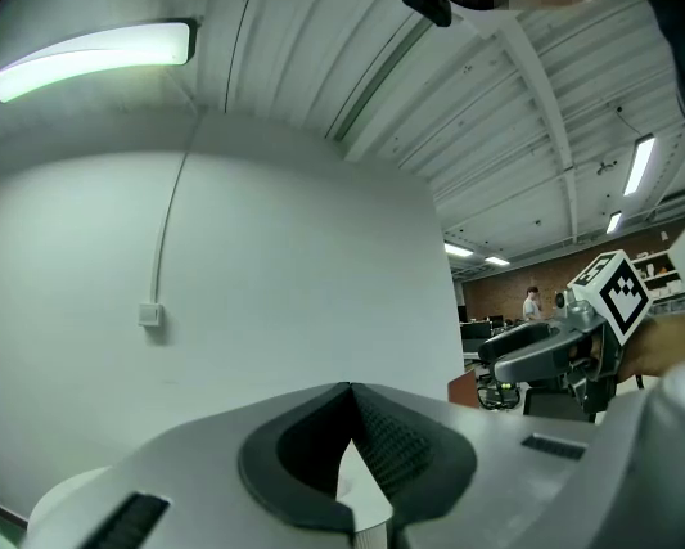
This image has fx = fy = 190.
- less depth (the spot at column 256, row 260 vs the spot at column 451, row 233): the spot at column 256, row 260
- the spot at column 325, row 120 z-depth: 4.0 feet
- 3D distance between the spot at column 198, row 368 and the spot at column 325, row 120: 5.4 feet
